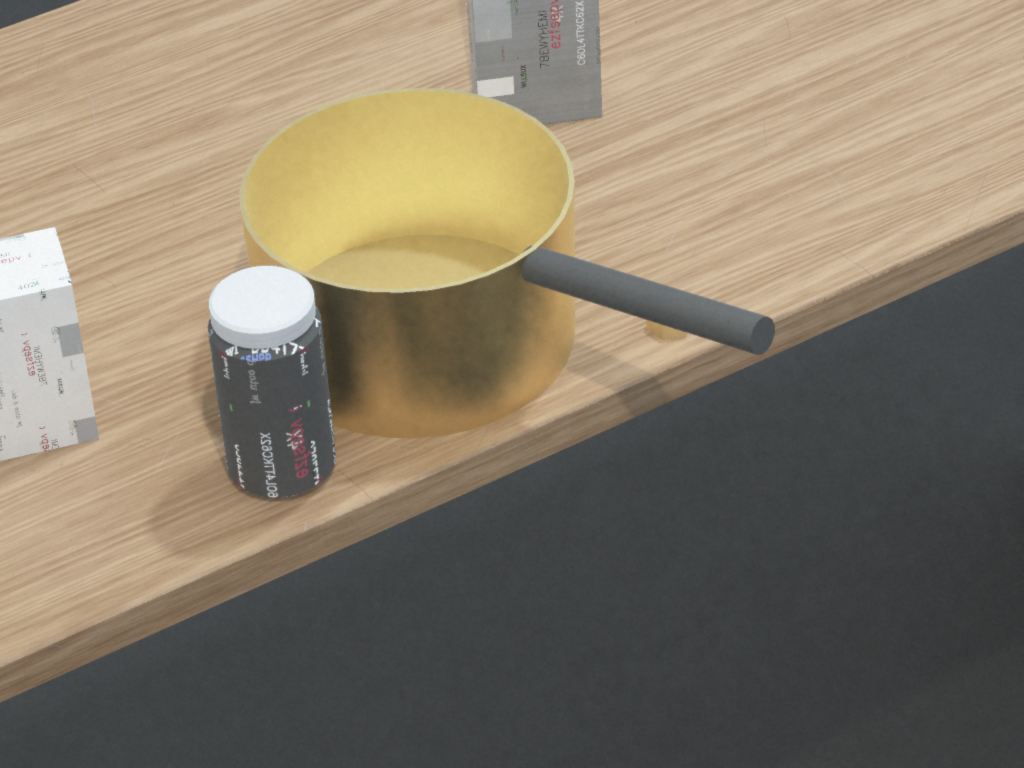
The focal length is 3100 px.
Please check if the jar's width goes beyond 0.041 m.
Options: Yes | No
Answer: Yes
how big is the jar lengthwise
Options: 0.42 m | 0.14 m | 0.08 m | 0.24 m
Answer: 0.14 m
